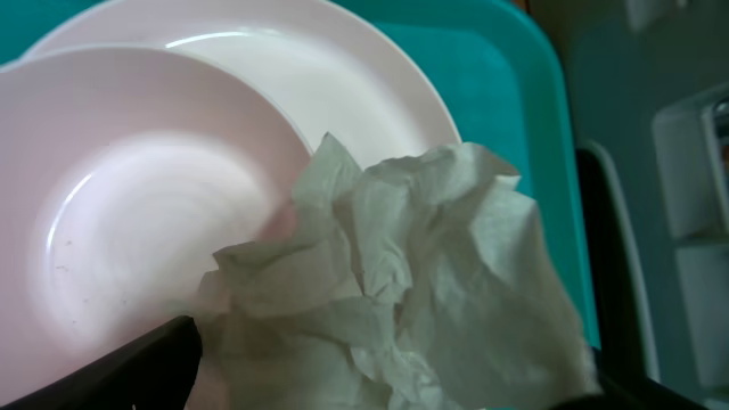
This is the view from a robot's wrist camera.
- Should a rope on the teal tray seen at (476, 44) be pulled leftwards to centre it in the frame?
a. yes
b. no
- a
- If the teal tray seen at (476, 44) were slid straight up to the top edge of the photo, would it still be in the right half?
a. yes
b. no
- a
